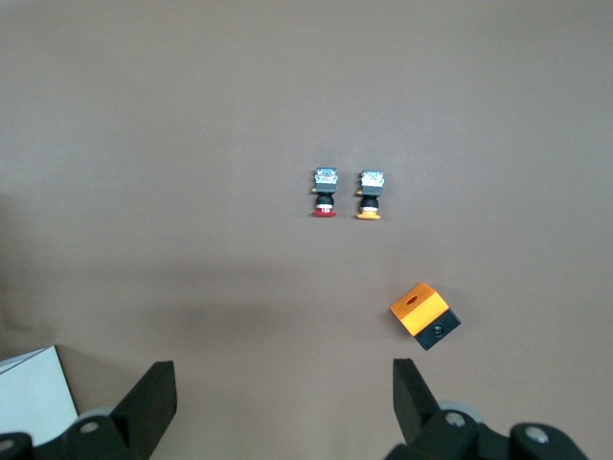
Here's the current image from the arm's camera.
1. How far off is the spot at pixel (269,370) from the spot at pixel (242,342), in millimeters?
Between the spot at pixel (242,342) and the spot at pixel (269,370), the distance is 68 mm.
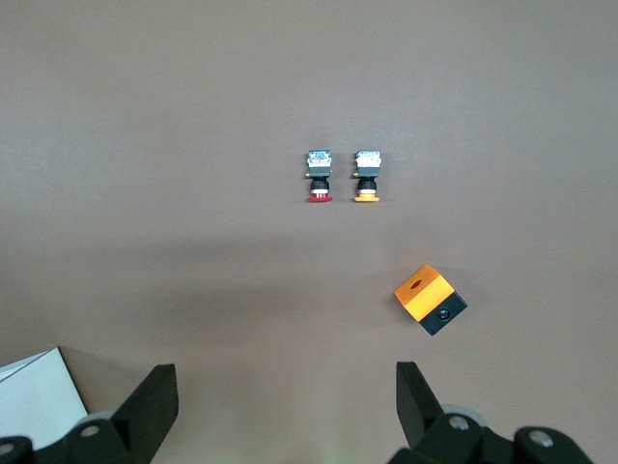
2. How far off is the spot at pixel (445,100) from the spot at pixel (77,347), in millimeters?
Between the spot at pixel (77,347) and the spot at pixel (445,100), the distance is 738 mm.
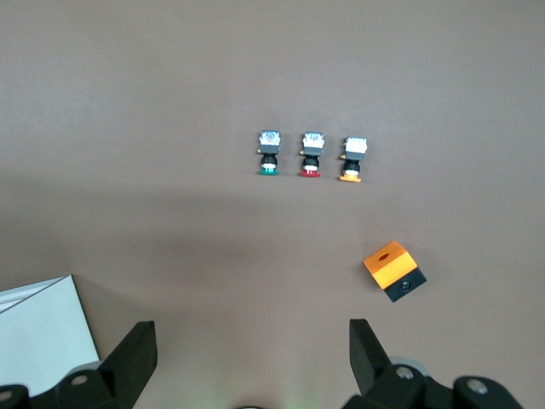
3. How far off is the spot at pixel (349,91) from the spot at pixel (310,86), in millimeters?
Between the spot at pixel (310,86) and the spot at pixel (349,91), the distance is 70 mm.
